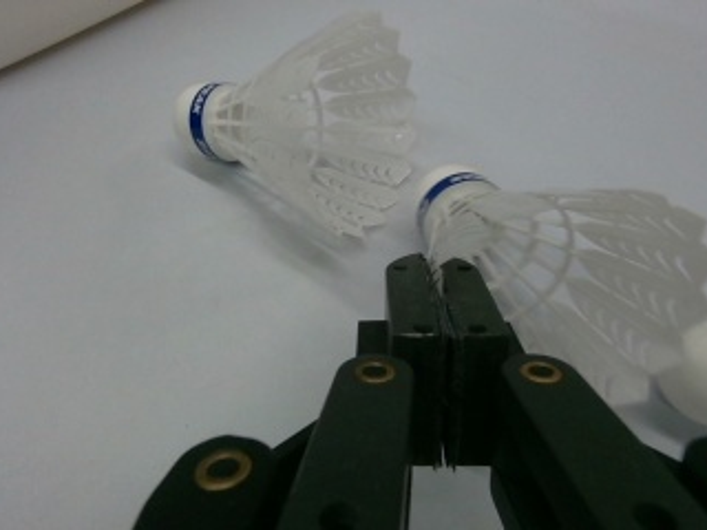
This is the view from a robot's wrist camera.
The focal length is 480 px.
### which of the point at [564, 312] and the point at [518, 54] does the camera see from farther away
The point at [518, 54]

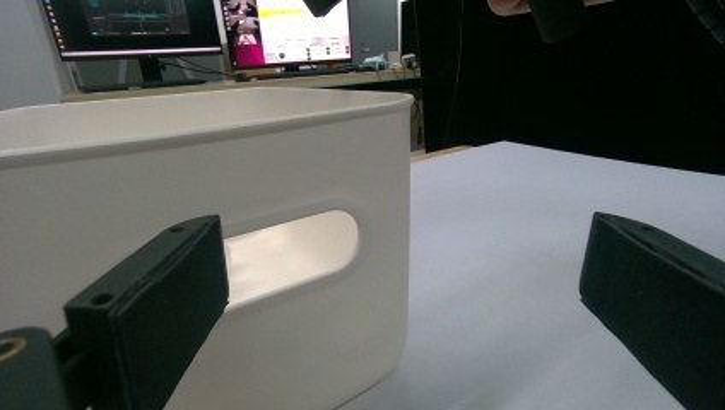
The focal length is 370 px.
### which of the point at [407, 388] and the point at [515, 24] does the camera see from farther away
The point at [515, 24]

